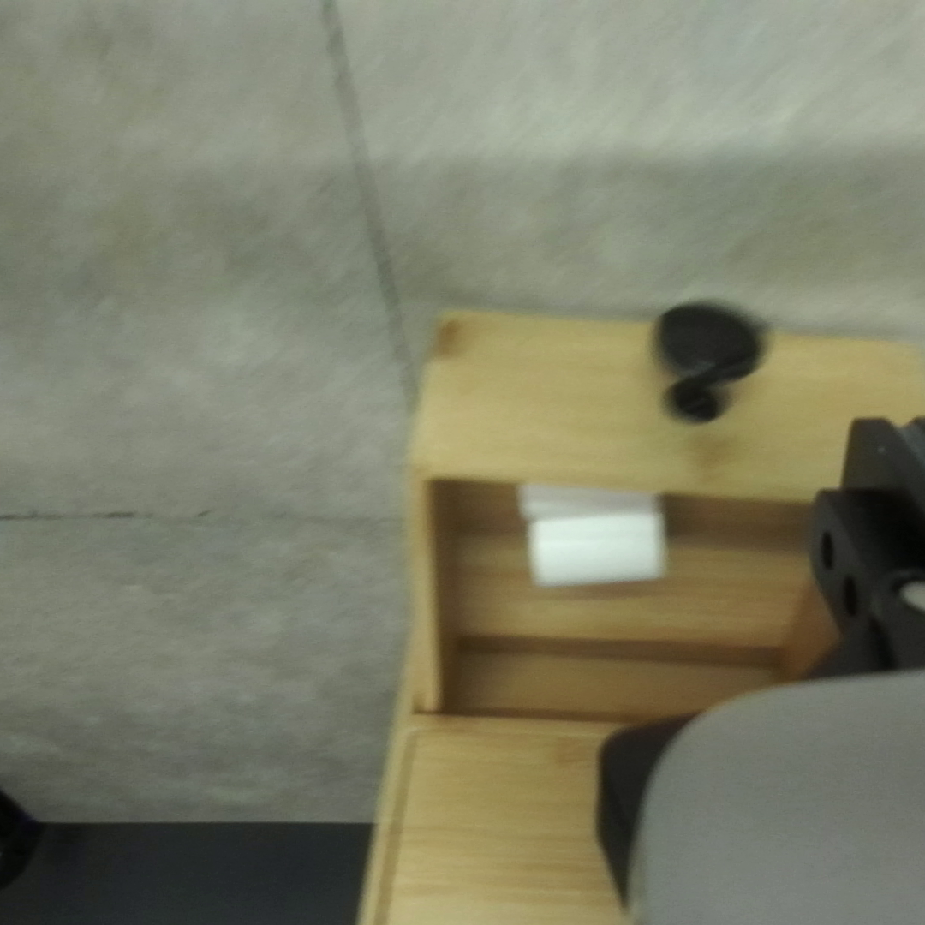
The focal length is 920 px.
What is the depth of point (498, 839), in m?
0.324
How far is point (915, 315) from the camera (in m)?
0.298
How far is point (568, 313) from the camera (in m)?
0.300
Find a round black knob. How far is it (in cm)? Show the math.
Position in the image: (708, 344)
Opposite edges: (709, 302), (709, 420)
Apparent span = 420 - 302 = 118 px
Real span ≈ 3.3 cm
Distance = focal length × real span / apparent span = 920 × 3.3 / 118 = 25.7 cm
